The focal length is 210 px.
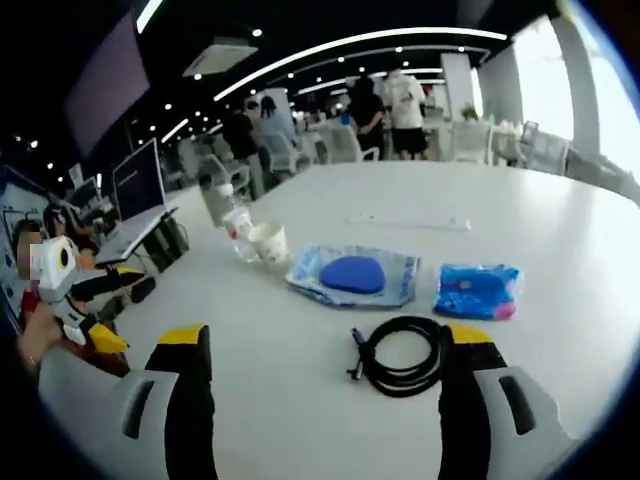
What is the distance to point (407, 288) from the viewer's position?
272mm

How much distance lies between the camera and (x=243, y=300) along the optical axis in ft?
1.14

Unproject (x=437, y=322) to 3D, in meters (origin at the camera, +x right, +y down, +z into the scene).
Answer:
(0.144, 0.110, 0.226)

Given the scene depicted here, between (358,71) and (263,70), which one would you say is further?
(358,71)

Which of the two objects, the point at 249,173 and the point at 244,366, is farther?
the point at 249,173

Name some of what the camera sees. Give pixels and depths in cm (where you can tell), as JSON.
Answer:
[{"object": "blue tissue pack", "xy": [478, 291], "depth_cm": 23.3}, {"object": "coiled black cable", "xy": [400, 356]}, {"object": "white worktop", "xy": [330, 400], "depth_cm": 17.9}]

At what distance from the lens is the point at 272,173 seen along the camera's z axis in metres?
2.73

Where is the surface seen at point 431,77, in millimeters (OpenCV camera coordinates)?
(2751, -4072, 3786)

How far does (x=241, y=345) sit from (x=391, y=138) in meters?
2.60

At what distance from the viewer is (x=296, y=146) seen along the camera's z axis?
2.83m

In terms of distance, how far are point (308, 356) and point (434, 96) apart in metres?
6.06

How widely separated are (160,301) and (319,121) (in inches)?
134.24

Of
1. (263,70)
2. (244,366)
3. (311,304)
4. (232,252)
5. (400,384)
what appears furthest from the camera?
(263,70)

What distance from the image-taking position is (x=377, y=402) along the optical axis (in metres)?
0.17

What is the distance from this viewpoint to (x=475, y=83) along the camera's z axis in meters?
3.14

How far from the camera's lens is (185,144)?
13.076 ft

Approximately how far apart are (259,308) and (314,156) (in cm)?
310.5

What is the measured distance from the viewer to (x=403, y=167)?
0.82 metres
